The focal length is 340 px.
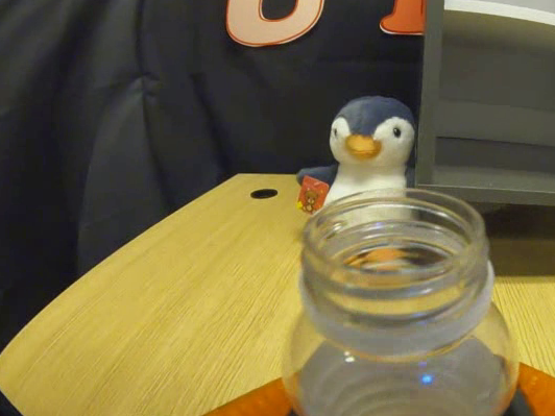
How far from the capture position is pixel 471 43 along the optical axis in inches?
14.93

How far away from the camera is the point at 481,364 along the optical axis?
0.240 feet

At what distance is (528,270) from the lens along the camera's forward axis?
0.32m

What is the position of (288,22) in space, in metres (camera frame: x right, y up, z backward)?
(-0.020, 0.511, -0.713)

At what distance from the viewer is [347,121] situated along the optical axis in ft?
1.17

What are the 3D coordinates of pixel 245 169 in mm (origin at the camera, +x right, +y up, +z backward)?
(-90, 116, -903)

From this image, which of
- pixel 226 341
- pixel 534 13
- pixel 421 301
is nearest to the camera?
pixel 421 301

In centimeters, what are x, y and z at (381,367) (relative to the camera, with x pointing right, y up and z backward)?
(2.5, -4.9, -7.8)

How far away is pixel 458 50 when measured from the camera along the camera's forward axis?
1.393 ft

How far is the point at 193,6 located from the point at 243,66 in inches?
12.15

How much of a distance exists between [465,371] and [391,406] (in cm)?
2.5

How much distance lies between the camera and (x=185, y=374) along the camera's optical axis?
27.1 cm

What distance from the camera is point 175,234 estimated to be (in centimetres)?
55.9

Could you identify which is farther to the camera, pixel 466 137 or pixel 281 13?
pixel 281 13

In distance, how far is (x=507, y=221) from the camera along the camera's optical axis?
1.461 feet

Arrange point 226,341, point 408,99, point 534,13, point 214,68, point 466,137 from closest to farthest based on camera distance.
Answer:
point 534,13 < point 226,341 < point 466,137 < point 408,99 < point 214,68

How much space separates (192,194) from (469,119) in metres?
0.78

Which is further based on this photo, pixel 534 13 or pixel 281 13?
pixel 281 13

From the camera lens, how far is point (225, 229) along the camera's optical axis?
557 mm

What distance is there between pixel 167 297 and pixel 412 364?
36.9cm

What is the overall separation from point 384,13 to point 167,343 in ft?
2.60

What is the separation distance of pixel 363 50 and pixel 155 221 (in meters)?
0.76
